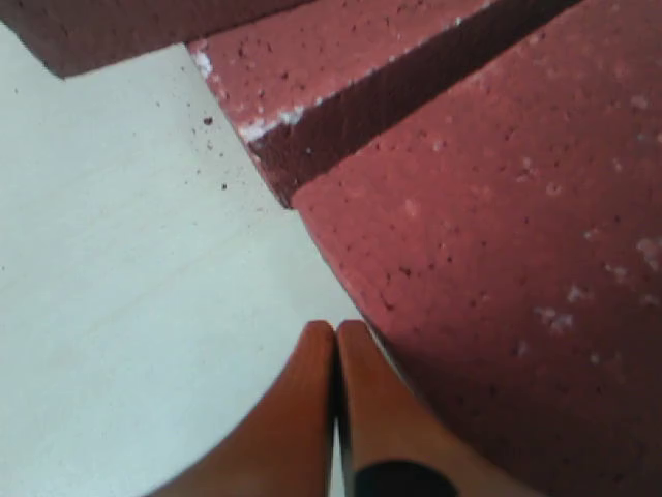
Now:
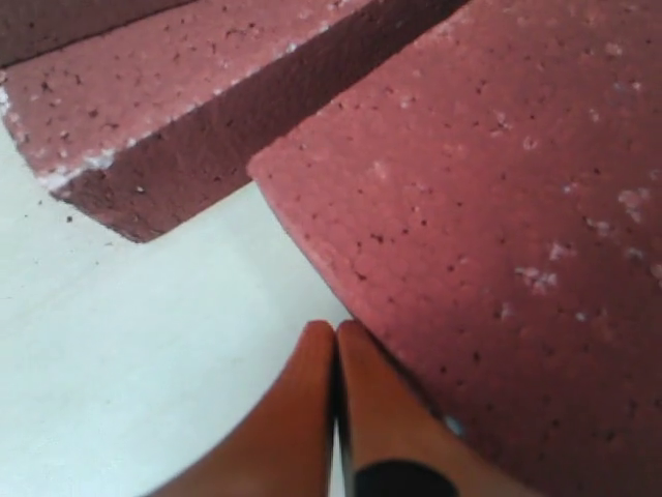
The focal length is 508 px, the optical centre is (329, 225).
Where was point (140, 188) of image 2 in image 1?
[308, 150]
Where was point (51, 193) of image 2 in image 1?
[249, 143]
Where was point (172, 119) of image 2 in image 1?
[352, 82]
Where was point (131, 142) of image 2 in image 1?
[318, 101]
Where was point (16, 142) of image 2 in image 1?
[218, 99]
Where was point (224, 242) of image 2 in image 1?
hidden
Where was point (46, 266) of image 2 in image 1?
[202, 226]
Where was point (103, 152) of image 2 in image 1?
[295, 109]
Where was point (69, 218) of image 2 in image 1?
[222, 186]
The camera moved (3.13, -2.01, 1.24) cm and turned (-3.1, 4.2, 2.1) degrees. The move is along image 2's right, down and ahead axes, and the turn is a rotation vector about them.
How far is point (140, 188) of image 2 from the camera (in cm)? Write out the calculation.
Match in image 1: (308, 150)
Lens distortion: small
Corrected for the turn = (308, 150) rotated by (3.1, -4.2, -2.1) degrees = (267, 123)
Shift in x = 267 - 140 = 127 px
Pixels from centre = 267 - 329 = -62 px
Depth = (focal length · move right - pixels from centre · move ahead) / shift = (508 · 3.13 - (-62) · 1.24) / 127 = (1590.04 - (-76.88)) / 127 = 1666.92 / 127 = 13.1 cm
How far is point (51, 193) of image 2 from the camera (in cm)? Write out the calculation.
Match in image 1: (249, 143)
Lens distortion: small
Corrected for the turn = (249, 143) rotated by (3.1, -4.2, -2.1) degrees = (206, 117)
Shift in x = 206 - 51 = 155 px
Pixels from centre = 206 - 329 = -123 px
Depth = (focal length · move right - pixels from centre · move ahead) / shift = (508 · 3.13 - (-123) · 1.24) / 155 = (1590.04 - (-152.52)) / 155 = 1742.56 / 155 = 11.2 cm
